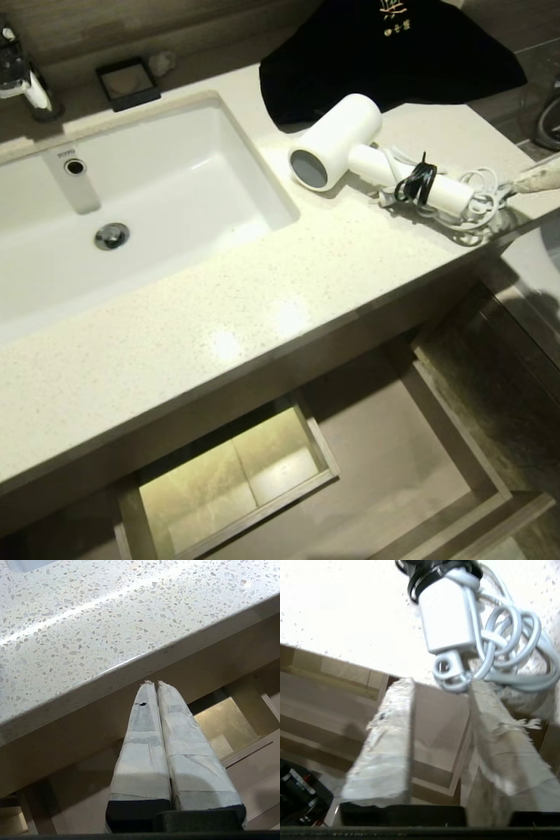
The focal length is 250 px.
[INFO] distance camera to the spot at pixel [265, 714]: 27.5 in.
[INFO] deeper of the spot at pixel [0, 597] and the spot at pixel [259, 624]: The spot at pixel [259, 624].
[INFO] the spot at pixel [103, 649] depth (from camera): 7.6 in.
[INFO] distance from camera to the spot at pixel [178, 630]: 8.0 in.
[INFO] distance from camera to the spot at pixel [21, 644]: 7.6 in.
